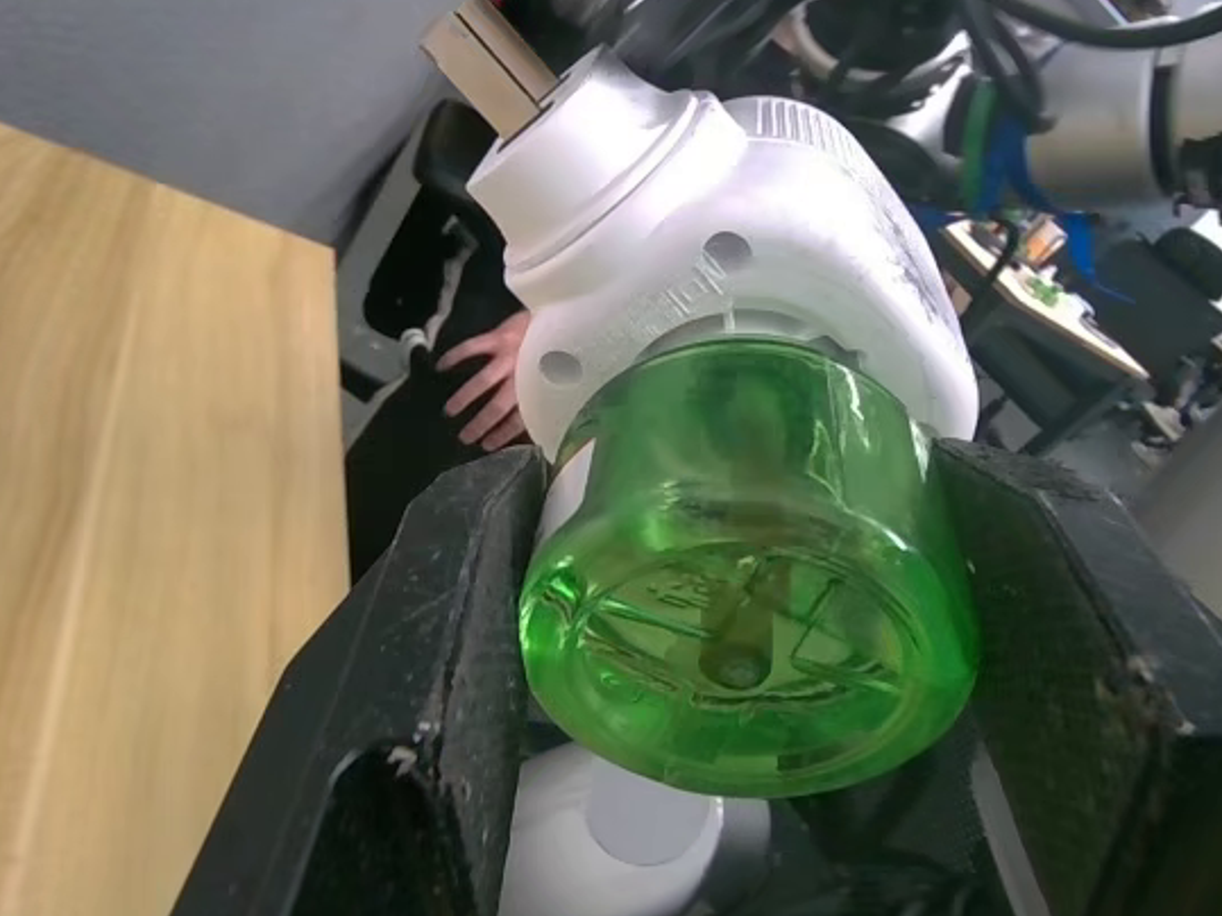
Operator: What's the z-distance of the green liquid bottle from the camera?
Robot: 82mm
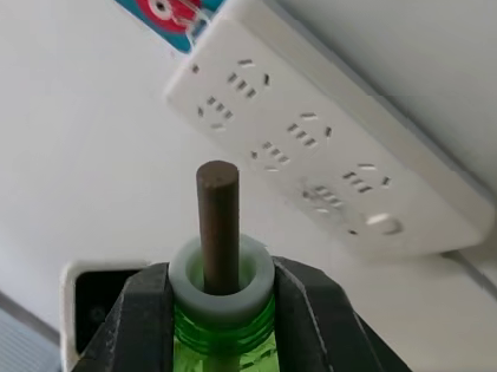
Operator: What's the z-distance of the brown wick from the camera?
Robot: 80mm
